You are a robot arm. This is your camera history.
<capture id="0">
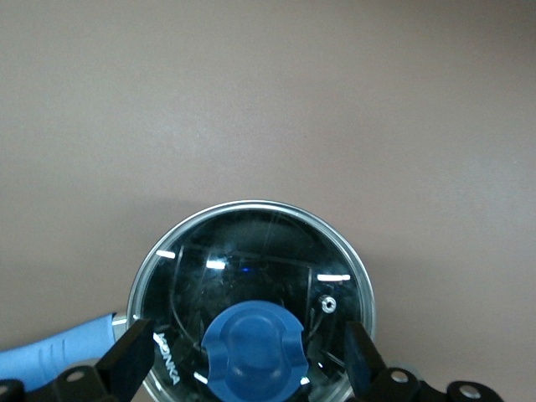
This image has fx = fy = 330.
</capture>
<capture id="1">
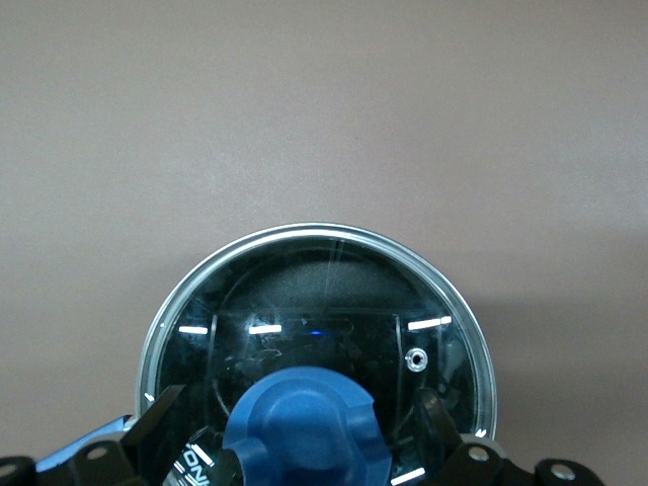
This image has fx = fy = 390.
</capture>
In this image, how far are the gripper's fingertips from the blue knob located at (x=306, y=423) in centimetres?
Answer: It's 2.6 cm.
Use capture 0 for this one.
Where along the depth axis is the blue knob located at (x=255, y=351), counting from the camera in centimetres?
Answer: Approximately 17.7 cm.
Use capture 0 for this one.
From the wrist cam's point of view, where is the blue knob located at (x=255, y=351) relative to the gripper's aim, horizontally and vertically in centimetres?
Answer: It needs 0.2 cm right and 1.9 cm down.
